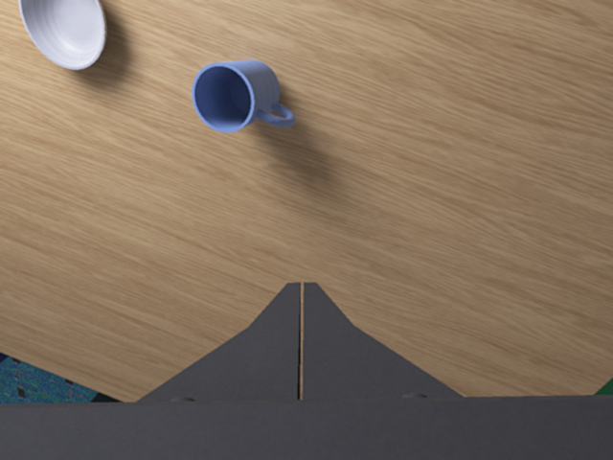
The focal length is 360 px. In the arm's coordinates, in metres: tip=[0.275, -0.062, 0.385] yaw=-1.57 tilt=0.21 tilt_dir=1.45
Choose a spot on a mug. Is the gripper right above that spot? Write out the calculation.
Mug: pixel (233, 97)
Where the gripper would land: (368, 107)
Error right in the picture ≈ -0.171 m
Error up in the picture ≈ 0.010 m
Picture right, in the arm's axes = (cos(yaw), sin(yaw)) = (cos(-1.57), sin(-1.57)) = (0.001, -1.000)
Picture up, in the arm's axes = (-sin(yaw), cos(yaw)) = (1.000, 0.001)
Move = error right · picture right + error up · picture up = -0.171 · (0.001, -1.000) + 0.010 · (1.000, 0.001) = (0.010, 0.171) m
New position = tip + move = (0.275, -0.062) + (0.010, 0.171) = (0.285, 0.109) m
Distance to move = √(0.010² + 0.171²) = 0.171 m
Lined up (within 0.02 m)? 0.171 ≥ 0.02, so no
